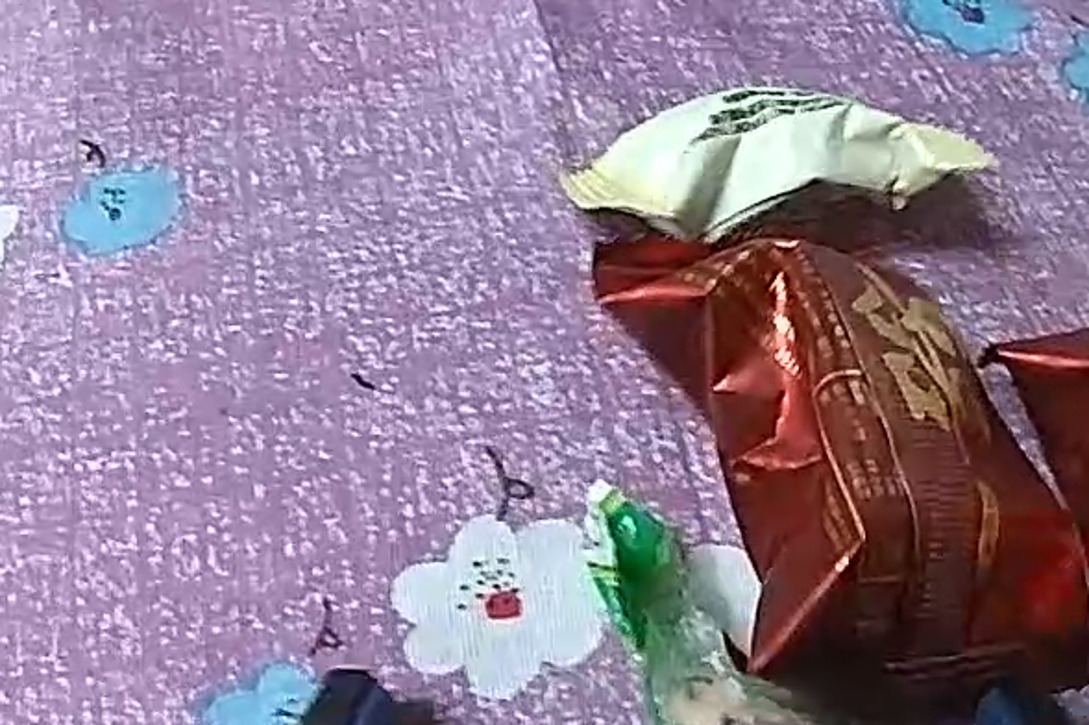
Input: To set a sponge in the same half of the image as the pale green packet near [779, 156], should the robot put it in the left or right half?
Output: Right.
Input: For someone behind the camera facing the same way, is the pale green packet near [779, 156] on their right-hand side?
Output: Yes.
